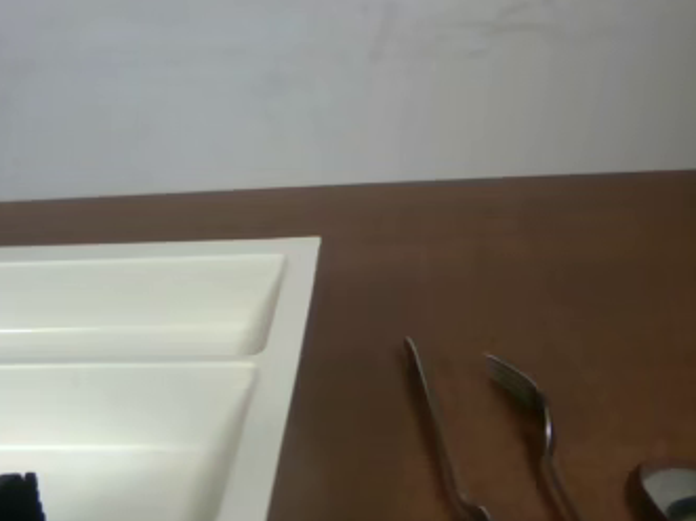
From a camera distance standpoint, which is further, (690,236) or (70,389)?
(690,236)

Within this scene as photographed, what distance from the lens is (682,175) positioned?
602mm

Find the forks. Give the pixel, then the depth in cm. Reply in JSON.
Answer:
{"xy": [526, 389], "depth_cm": 36.0}

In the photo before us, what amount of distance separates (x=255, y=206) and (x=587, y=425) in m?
0.35

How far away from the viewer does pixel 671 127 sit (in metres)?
0.59

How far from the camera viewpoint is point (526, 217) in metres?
0.55

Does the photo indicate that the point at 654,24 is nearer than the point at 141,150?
Yes

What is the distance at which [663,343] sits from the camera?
1.291 ft

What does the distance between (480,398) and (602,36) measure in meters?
0.35

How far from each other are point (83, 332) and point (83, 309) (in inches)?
0.60

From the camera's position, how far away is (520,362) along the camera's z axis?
15.20 inches

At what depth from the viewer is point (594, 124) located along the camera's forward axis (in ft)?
1.95

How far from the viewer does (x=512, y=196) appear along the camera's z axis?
58.6 centimetres

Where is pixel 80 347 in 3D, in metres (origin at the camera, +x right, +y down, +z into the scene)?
(-0.166, 0.054, 0.427)

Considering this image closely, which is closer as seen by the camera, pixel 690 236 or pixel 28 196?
pixel 690 236

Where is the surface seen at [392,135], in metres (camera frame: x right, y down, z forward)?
(0.040, -0.111, 0.607)

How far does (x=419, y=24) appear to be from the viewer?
56.1 centimetres

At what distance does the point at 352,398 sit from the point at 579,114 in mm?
360
